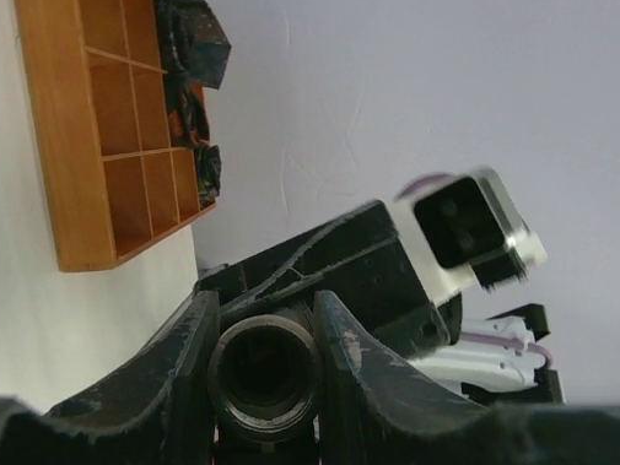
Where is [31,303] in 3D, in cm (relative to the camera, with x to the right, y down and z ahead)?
(-20.6, 5.2, 37.7)

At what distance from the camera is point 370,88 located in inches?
31.81

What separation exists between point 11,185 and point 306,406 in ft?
1.09

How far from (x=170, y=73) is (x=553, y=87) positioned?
560 millimetres

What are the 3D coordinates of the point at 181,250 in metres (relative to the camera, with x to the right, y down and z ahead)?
(-0.179, 0.025, 0.724)

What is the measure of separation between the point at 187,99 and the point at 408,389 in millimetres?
556

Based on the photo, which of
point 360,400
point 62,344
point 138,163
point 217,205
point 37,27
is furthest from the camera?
point 217,205

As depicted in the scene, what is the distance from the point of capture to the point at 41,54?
385 millimetres

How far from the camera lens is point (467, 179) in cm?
26.7

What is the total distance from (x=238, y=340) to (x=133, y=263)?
477mm

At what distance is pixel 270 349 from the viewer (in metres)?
0.12

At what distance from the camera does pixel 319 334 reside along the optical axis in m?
0.11

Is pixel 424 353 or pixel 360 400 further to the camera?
pixel 424 353

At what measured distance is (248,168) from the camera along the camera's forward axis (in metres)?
0.84

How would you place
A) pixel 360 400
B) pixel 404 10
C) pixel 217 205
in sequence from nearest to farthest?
pixel 360 400, pixel 404 10, pixel 217 205

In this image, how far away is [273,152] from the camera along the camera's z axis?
834 mm

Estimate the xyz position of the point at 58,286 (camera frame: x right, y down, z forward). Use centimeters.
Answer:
(-20.3, 4.3, 41.3)

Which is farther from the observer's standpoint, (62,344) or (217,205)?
(217,205)

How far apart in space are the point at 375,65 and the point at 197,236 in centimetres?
38.8

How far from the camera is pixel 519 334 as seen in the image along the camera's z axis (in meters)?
0.49

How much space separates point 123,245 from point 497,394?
14.76 inches

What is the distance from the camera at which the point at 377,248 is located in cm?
25.6

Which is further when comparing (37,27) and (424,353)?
(37,27)
